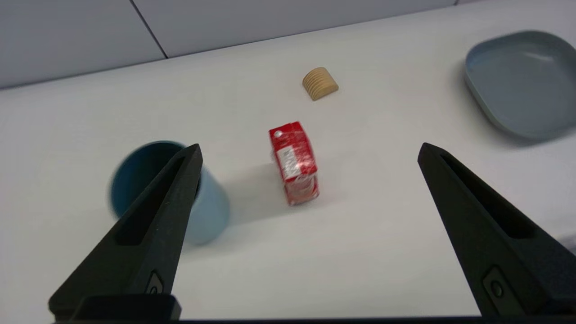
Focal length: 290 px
1. Looking at the picture, would you say the light-blue cup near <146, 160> is left or right of the small tan ridged block near <318, 83>?
left
2. Which vertical direction in the image is the light-blue cup from the small tan ridged block near <318, 83>? Answer up or down.
down
3. Fingers open to 1.9 centimeters. Is the small tan ridged block near <318, 83> narrow enough for them? (Y/N)
N
4. To be at the light-blue cup, must the small tan ridged block near <318, 83> go farther from the camera or closer to it?
closer
